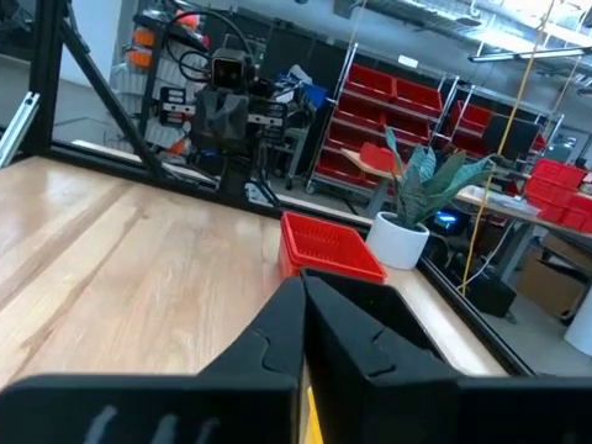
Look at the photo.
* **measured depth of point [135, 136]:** 26.9 inches.
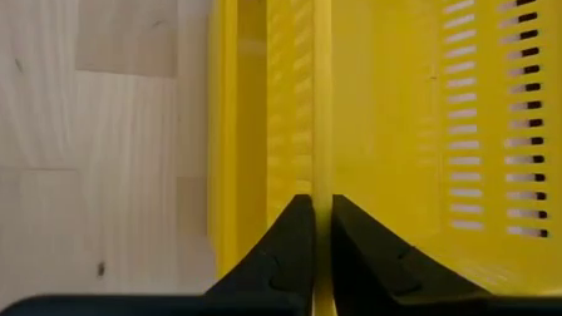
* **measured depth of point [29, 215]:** 6.5 inches.
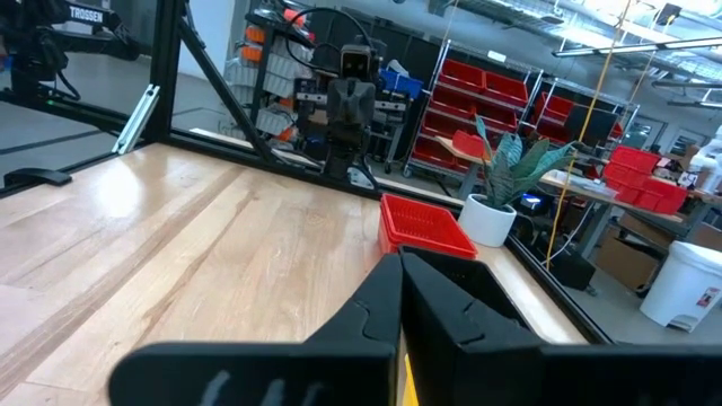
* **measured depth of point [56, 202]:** 16.4 inches.
